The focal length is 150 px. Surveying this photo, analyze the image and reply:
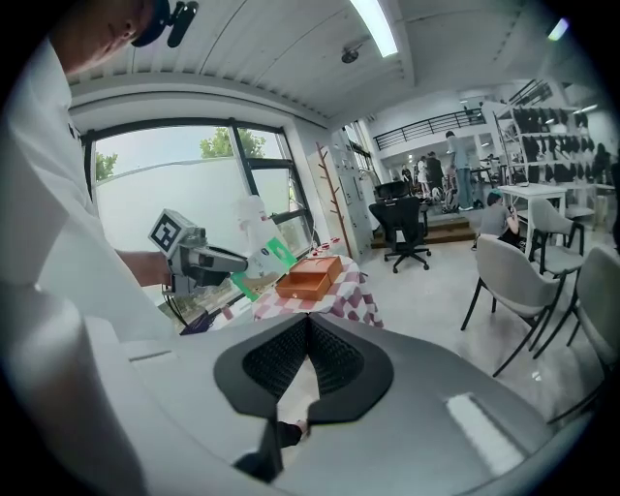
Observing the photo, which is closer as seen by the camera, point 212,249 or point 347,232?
point 212,249

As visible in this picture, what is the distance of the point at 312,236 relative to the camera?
2408mm

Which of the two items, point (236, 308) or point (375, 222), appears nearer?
point (236, 308)

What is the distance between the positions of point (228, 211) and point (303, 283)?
1291mm

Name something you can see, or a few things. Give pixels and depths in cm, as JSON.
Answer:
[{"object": "container", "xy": [308, 280], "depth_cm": 71.2}, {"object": "package", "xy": [260, 263], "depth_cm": 27.7}]

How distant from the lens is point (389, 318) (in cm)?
108.6

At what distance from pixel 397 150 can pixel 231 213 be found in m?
6.510

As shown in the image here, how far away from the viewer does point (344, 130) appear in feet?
11.397

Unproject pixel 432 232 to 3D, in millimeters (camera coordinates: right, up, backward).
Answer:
(2013, 136, -2005)

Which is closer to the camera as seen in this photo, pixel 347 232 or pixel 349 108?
pixel 347 232

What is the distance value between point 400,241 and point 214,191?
216.4cm

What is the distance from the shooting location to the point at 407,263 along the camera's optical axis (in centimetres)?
176.4

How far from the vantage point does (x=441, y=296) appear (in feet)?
3.360

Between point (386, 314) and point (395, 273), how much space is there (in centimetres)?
69.0

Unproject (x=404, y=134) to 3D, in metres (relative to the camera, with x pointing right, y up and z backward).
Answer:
(3.709, 4.245, -4.420)

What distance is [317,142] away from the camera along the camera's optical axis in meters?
1.403

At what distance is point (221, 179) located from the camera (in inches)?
56.86

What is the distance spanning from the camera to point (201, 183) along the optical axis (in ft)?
4.184
